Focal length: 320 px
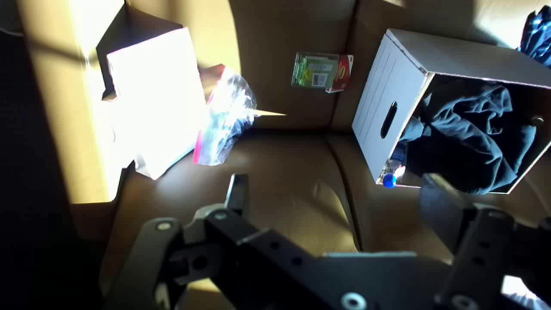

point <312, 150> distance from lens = 97.4 cm
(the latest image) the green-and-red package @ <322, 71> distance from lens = 90.6 cm
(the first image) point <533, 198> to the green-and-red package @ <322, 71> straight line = 70.0 cm
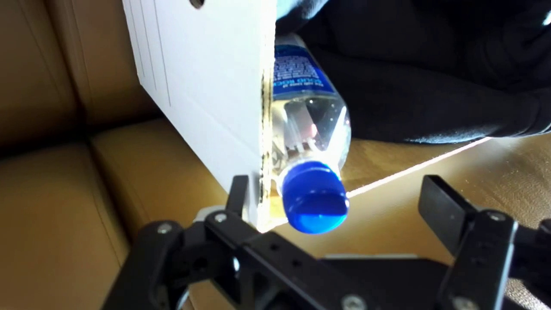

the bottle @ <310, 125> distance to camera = 17.5 cm
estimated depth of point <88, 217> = 23.0 cm
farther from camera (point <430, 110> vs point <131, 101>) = point <131, 101>
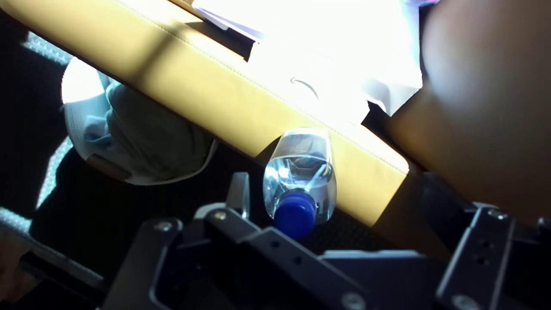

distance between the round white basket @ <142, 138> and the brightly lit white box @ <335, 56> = 56.5 cm
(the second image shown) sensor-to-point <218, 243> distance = 10.8 cm
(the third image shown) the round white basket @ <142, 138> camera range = 79.1 cm
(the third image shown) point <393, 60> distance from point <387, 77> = 3.1 cm
